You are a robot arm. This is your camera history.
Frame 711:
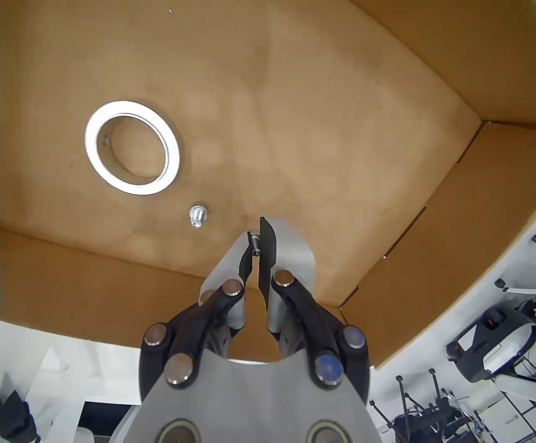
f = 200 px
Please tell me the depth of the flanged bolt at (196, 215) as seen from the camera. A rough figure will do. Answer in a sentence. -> From the lens, the flanged bolt at (196, 215) is about 0.14m away.
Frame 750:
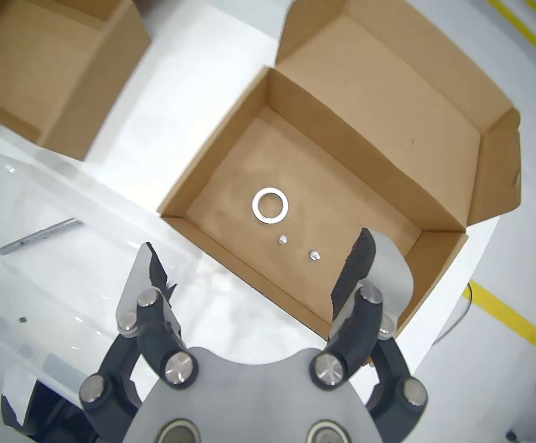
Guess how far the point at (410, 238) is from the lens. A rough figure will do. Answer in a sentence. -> The camera sees the point at (410, 238) at a depth of 0.30m.
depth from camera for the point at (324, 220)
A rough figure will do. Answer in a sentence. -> In camera coordinates, the point at (324, 220) has a depth of 0.30m.
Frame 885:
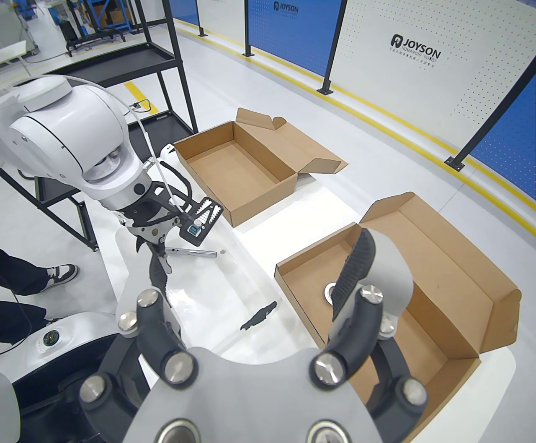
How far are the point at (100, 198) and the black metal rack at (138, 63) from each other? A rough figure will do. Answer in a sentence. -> The vector from the point at (100, 198) to the black metal rack at (138, 63) has a length of 0.86m.
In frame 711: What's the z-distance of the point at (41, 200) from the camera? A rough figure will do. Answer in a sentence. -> The depth of the point at (41, 200) is 0.13m.
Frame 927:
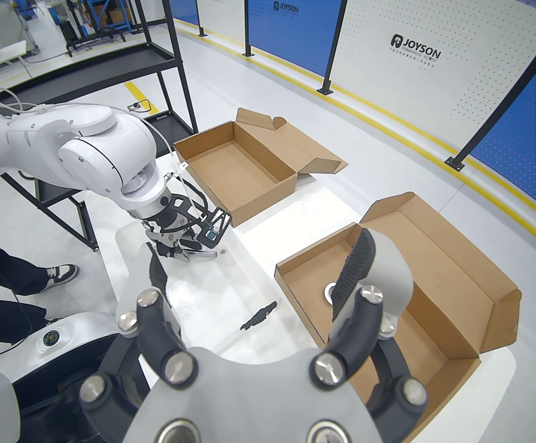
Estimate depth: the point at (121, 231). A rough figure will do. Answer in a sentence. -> The point at (121, 231) sits 0.49m from the camera.
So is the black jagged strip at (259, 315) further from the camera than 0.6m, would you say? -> no
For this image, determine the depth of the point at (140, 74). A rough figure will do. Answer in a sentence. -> The estimated depth of the point at (140, 74) from the camera is 0.74m.
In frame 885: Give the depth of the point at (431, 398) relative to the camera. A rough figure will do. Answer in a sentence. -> Looking through the camera, the point at (431, 398) is about 0.29m away.
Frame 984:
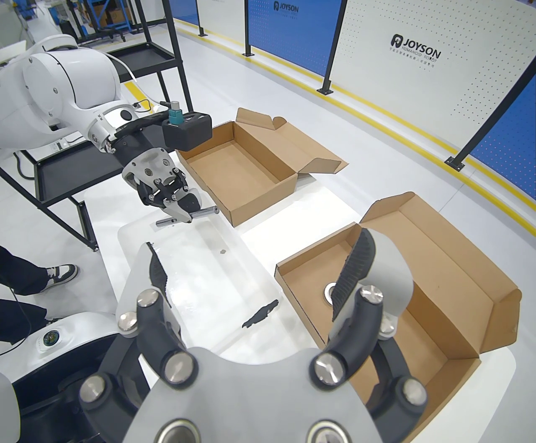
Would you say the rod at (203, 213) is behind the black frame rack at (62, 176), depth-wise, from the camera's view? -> no
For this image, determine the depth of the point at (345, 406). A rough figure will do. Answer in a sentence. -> Seen from the camera, the point at (345, 406) lies at a depth of 0.05m.
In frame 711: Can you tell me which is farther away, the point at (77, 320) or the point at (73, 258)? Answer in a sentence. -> Between the point at (73, 258) and the point at (77, 320), the one that lies farther from the camera is the point at (73, 258).
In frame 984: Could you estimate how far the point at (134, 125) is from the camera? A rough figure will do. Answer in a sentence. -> The point at (134, 125) appears at a camera distance of 0.27m.
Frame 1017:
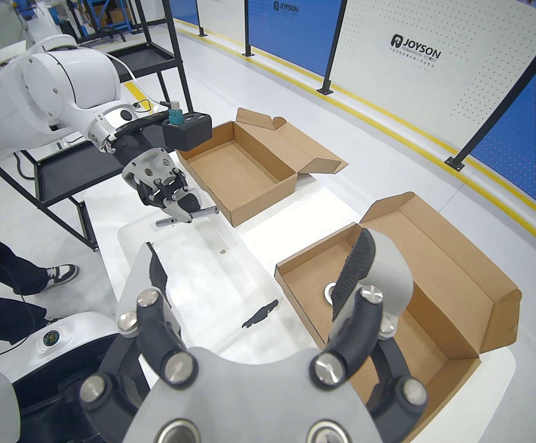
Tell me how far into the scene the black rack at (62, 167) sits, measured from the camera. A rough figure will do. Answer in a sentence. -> Measured from the camera, the black rack at (62, 167) is 0.88m away.
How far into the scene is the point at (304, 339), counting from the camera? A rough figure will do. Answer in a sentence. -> The camera sees the point at (304, 339) at a depth of 0.37m.
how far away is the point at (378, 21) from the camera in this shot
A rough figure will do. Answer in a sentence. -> The estimated depth of the point at (378, 21) from the camera is 1.43m.
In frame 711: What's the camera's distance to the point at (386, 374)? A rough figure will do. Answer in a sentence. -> The estimated depth of the point at (386, 374) from the camera is 1.80m.
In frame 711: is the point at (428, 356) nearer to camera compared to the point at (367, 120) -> no
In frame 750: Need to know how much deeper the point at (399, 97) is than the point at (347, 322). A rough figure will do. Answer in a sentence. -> The depth gap between the point at (347, 322) and the farther point at (399, 97) is 0.20m.
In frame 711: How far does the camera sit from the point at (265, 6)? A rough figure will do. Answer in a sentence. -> Along the camera's viewing axis, the point at (265, 6) is 0.10m out.
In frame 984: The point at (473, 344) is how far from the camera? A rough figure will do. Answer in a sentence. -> The picture puts the point at (473, 344) at a depth of 0.34m.
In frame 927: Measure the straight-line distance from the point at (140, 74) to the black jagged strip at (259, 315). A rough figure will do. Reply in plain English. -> Straight-line distance, the point at (140, 74) to the black jagged strip at (259, 315): 0.96m.
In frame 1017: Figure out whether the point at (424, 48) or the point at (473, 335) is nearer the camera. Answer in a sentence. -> Weighing the point at (473, 335) against the point at (424, 48) for camera distance, the nearer is the point at (473, 335).
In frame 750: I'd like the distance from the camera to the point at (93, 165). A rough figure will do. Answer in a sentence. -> The range from the camera to the point at (93, 165) is 0.29m.
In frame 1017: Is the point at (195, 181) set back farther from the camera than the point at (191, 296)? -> yes
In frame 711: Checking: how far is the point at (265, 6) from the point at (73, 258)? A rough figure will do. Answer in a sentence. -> Measured point to point, the point at (265, 6) and the point at (73, 258) are 0.20m apart.
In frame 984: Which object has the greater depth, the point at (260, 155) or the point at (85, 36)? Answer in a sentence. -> For the point at (260, 155) versus the point at (85, 36), the deeper object is the point at (85, 36).
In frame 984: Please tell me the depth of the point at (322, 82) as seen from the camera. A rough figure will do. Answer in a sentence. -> The camera sees the point at (322, 82) at a depth of 2.10m.
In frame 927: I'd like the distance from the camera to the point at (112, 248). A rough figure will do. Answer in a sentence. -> The camera depth at the point at (112, 248) is 0.47m.
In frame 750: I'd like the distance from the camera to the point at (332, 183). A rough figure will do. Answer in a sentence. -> The camera depth at the point at (332, 183) is 0.30m.
